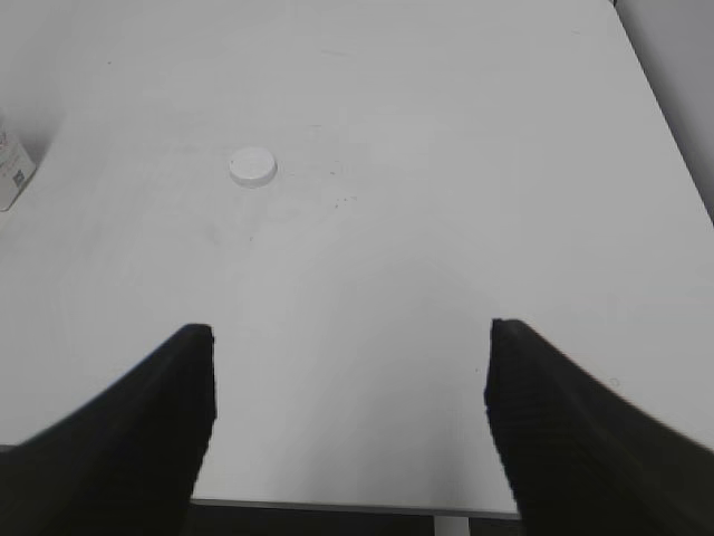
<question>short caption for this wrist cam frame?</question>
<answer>Small round disc on white tabletop</answer>
<question>Are the gripper fingertips closer than 40 in to the point at (x=12, y=168)?</question>
<answer>yep</answer>
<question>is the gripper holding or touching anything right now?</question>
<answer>No, the dark fingers are open with nothing between them.</answer>
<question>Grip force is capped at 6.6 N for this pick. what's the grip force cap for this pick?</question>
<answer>The grip force cap is 6.6 N.</answer>
<question>Say how far the tool tip is from the cap at (x=253, y=166).</question>
<answer>14.8 in</answer>
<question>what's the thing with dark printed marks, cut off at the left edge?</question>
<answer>It looks like the end of a white box or carton, but most of it is out of frame.</answer>
